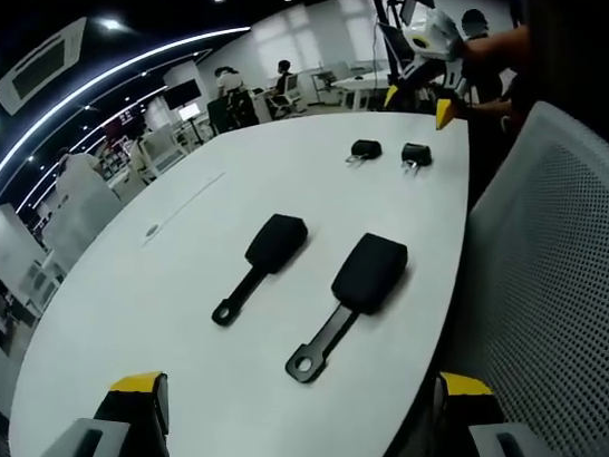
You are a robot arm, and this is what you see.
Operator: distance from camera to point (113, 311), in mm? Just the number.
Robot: 304
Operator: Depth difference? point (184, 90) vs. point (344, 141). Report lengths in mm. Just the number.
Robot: 1976
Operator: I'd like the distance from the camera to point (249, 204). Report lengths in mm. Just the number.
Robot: 411
